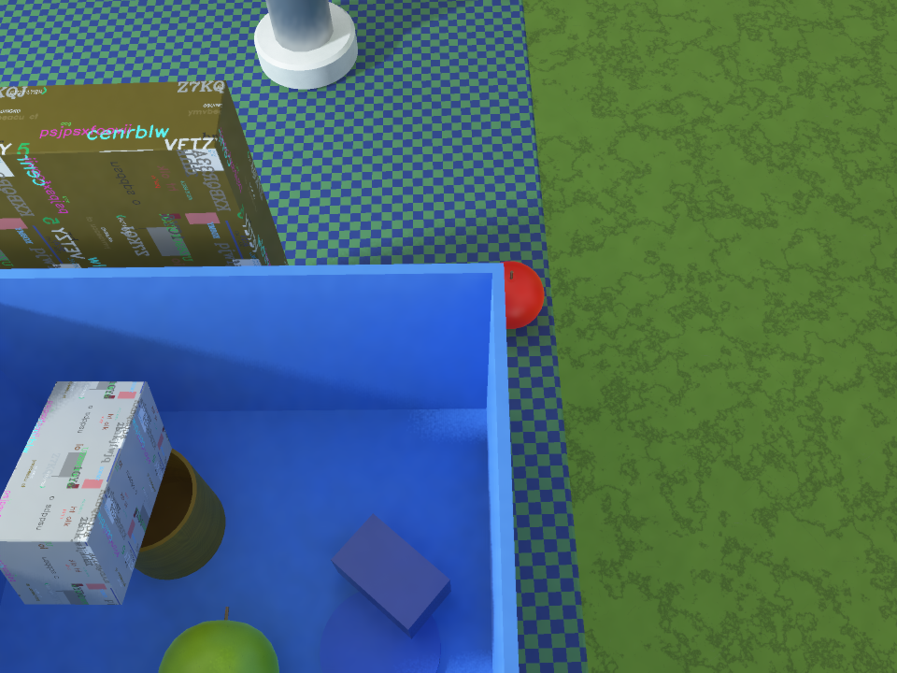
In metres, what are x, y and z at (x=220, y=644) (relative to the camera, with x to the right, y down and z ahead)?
(-0.154, 0.208, 0.573)

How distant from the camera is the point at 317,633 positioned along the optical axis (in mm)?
650

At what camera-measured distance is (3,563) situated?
1.675ft

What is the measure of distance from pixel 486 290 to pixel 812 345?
3.713ft

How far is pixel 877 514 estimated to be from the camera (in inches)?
53.58

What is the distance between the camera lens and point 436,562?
0.674 m

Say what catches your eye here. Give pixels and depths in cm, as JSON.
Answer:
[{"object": "block", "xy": [391, 575], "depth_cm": 62.6}]

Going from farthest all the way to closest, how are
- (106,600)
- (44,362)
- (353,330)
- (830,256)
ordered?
(830,256) → (44,362) → (353,330) → (106,600)

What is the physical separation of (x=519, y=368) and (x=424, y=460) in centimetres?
12.0

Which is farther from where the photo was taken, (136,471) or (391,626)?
(391,626)

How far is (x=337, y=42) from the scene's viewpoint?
2.985ft

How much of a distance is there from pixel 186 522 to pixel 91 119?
0.931 feet

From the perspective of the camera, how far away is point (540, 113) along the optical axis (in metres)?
1.784

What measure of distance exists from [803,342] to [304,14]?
1.069 m

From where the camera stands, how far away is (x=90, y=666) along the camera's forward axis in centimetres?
64.2

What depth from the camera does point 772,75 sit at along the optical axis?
5.977 feet

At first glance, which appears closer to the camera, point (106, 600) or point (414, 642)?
point (106, 600)

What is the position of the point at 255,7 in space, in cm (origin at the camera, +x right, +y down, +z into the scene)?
(-22.5, -38.5, 99.0)
